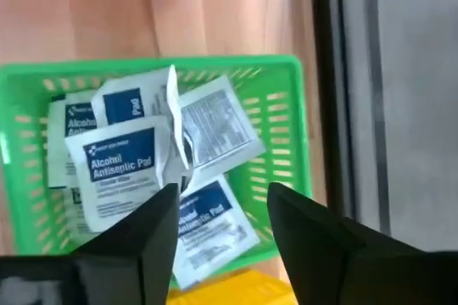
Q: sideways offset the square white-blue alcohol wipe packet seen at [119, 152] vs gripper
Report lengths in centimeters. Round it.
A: 5 left
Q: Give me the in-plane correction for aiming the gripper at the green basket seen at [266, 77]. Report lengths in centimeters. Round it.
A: 3 right, then 4 up
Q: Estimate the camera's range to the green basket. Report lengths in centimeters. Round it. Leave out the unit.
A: 17
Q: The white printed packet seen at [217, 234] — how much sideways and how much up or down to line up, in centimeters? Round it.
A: 0 left, then 3 down
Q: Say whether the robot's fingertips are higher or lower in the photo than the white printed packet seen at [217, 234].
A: higher
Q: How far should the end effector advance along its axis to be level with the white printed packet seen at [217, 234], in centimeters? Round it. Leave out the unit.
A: 2
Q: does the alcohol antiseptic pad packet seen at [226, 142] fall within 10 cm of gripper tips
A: yes
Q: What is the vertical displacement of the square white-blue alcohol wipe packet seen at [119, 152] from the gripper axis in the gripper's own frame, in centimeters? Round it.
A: 1 up
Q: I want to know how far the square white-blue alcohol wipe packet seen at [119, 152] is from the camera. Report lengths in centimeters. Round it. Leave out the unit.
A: 13
